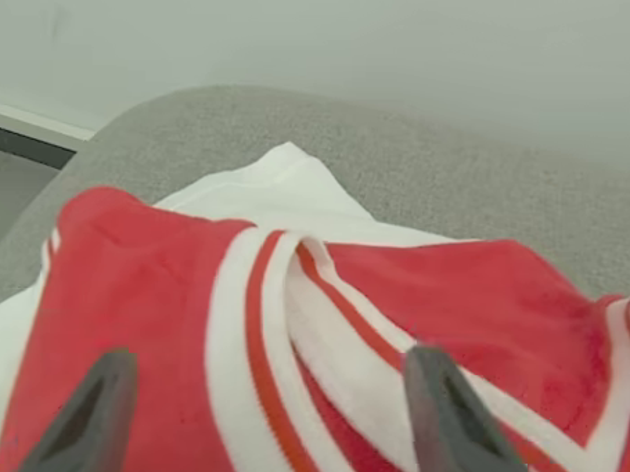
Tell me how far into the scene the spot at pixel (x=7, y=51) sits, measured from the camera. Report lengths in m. 0.581 m
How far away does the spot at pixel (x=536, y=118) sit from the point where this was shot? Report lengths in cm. 49.5 cm
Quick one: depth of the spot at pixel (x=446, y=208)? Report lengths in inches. 10.3 in
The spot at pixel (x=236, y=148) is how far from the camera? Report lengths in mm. 282 mm
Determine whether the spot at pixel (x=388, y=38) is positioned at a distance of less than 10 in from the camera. No
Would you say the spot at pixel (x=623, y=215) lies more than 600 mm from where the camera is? No
